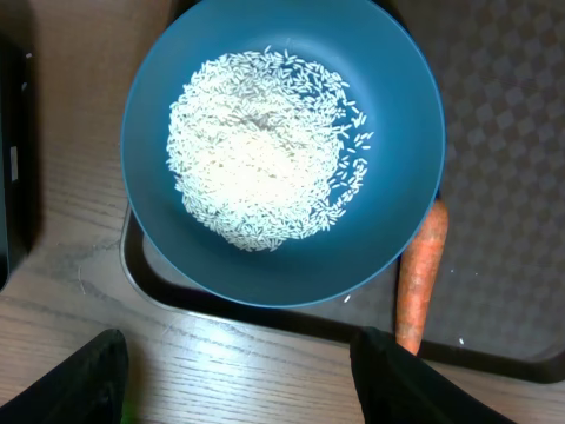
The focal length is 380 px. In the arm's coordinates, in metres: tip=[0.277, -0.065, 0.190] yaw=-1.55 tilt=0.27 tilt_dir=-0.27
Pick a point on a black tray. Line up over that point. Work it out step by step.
Black tray: pixel (522, 312)
Spot straight below the gripper: (219, 206)
Error right in the picture ≈ 0.261 m
Error up in the picture ≈ -0.095 m
Picture right, in the arm's axes = (cos(yaw), sin(yaw)) = (cos(-1.55), sin(-1.55)) = (0.021, -1.000)
Picture up, in the arm's axes = (-sin(yaw), cos(yaw)) = (1.000, 0.021)
Move = error right * picture right + error up * picture up = 0.261 * (0.021, -1.000) + (-0.095) * (1.000, 0.021) = (-0.090, -0.263) m
Target = tip + move = (0.277, -0.065) + (-0.090, -0.263) = (0.187, -0.328) m
Distance to move = sqrt((-0.090)^2 + (-0.263)^2) = 0.278 m
Already lined up (within 0.02 m)? 0.278 >= 0.02, so no
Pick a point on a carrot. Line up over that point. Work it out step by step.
Carrot: pixel (421, 254)
Spot straight below the gripper: (219, 206)
Error right in the picture ≈ 0.148 m
Error up in the picture ≈ -0.032 m
Picture right, in the arm's axes = (cos(yaw), sin(yaw)) = (cos(-1.55), sin(-1.55)) = (0.021, -1.000)
Picture up, in the arm's axes = (-sin(yaw), cos(yaw)) = (1.000, 0.021)
Move = error right * picture right + error up * picture up = 0.148 * (0.021, -1.000) + (-0.032) * (1.000, 0.021) = (-0.029, -0.149) m
Target = tip + move = (0.277, -0.065) + (-0.029, -0.149) = (0.248, -0.214) m
Distance to move = sqrt((-0.029)^2 + (-0.149)^2) = 0.152 m
Already lined up (within 0.02 m)? 0.152 >= 0.02, so no
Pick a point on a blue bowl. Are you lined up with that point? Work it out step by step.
Blue bowl: pixel (340, 33)
Spot straight below the gripper: (219, 206)
Error right in the picture ≈ 0.080 m
Error up in the picture ≈ 0.119 m
Picture right, in the arm's axes = (cos(yaw), sin(yaw)) = (cos(-1.55), sin(-1.55)) = (0.021, -1.000)
Picture up, in the arm's axes = (-sin(yaw), cos(yaw)) = (1.000, 0.021)
Move = error right * picture right + error up * picture up = 0.080 * (0.021, -1.000) + 0.119 * (1.000, 0.021) = (0.121, -0.078) m
Target = tip + move = (0.277, -0.065) + (0.121, -0.078) = (0.398, -0.143) m
Distance to move = sqrt(0.121^2 + (-0.078)^2) = 0.144 m
Lined up (within 0.02 m)? 0.144 >= 0.02, so no
